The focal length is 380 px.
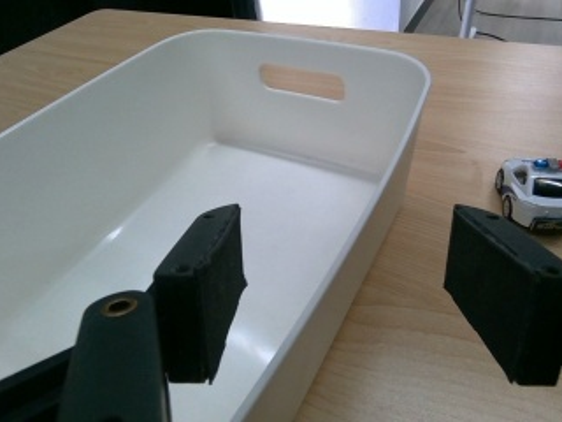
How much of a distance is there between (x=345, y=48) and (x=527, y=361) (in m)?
0.221

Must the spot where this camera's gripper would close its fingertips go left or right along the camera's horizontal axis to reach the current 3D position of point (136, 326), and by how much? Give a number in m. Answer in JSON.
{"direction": "left", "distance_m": 0.041}

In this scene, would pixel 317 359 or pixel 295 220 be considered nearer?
pixel 317 359

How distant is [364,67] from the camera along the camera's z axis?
244 millimetres

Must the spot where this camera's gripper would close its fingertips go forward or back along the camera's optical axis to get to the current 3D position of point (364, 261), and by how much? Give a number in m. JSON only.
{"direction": "forward", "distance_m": 0.077}

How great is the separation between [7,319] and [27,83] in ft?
1.217

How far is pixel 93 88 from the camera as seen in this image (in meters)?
0.260

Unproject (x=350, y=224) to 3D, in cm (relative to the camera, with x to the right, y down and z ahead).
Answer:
(4.8, 0.9, 26.1)

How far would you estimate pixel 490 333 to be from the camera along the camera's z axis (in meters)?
0.079

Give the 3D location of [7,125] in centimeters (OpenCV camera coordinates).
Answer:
(-29.0, -9.1, 43.0)

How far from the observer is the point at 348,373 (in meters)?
0.194

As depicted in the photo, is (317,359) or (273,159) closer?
(317,359)

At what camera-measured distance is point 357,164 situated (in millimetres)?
294

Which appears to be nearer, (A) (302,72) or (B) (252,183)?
(B) (252,183)

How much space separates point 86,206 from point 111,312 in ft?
0.762

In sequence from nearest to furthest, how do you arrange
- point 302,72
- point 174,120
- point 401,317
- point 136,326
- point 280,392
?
1. point 136,326
2. point 280,392
3. point 401,317
4. point 174,120
5. point 302,72

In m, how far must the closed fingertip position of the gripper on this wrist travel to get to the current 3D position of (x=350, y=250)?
0.025

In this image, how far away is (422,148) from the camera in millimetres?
304

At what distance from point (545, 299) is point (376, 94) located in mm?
207

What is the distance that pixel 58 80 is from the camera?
49.6cm

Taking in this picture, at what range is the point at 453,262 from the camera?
0.093m

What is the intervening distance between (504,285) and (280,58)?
245 millimetres

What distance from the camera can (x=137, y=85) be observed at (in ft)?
0.934

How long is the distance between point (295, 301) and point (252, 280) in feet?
0.108

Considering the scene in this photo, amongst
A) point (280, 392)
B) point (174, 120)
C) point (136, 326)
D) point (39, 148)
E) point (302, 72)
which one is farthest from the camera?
point (302, 72)

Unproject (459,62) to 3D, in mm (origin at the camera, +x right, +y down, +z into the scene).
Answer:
(190, -158, 390)

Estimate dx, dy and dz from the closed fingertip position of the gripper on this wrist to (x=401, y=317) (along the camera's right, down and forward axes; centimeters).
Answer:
(4.9, 5.3, 9.8)
